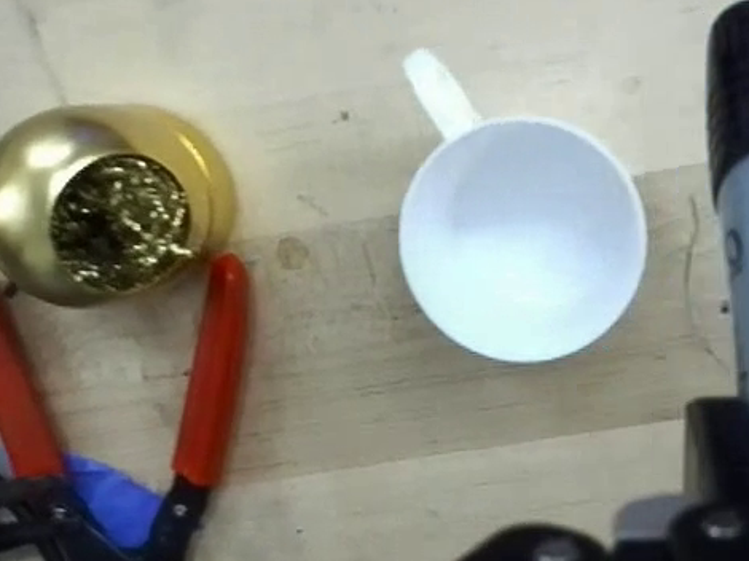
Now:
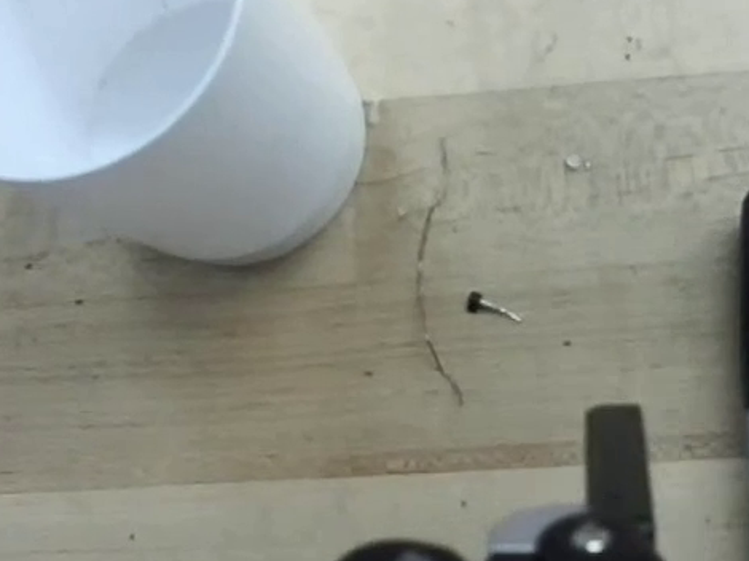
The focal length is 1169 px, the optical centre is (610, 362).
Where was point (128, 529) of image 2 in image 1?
[523, 467]
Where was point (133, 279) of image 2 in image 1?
hidden
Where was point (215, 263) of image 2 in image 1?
hidden
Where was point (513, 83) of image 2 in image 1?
hidden
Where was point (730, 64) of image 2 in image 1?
out of view
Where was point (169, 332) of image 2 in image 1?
hidden
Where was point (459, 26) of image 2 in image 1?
[692, 113]
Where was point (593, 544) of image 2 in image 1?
on the gripper
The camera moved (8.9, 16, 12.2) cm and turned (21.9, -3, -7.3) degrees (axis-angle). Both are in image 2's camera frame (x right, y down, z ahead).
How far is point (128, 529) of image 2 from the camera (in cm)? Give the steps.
Match in image 1: (523, 467)
Lens distortion: small
Without the rotation = (523, 467) rotated by (-21.9, 3, 7.3) degrees = (534, 946)
Disparity in y = 946 - 529 = 417 px
Pixels from centre = 946 - 362 = 584 px
Depth = (focal length · move down - pixels from centre · move ahead) / disparity = (1169 · 16 - 584 · 12.2) / 417 = (18704 - 7124.8) / 417 = 11579.2 / 417 = 27.8 cm
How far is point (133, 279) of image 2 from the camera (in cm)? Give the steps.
Match in image 1: hidden, so can't triangulate
Depth by eye ≈ 28.9 cm
